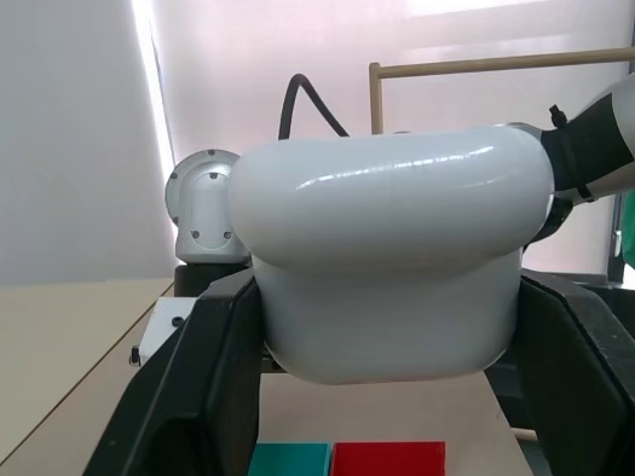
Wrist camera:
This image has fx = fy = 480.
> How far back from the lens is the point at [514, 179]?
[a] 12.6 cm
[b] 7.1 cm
b
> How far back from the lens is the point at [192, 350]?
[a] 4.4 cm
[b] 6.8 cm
b
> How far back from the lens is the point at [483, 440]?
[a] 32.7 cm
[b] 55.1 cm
a
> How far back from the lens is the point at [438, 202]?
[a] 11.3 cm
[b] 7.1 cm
b
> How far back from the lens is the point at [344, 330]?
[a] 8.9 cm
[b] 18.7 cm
a
